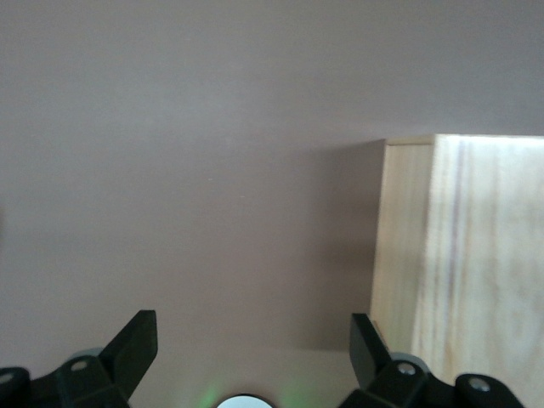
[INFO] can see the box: true
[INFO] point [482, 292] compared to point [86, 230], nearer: point [482, 292]
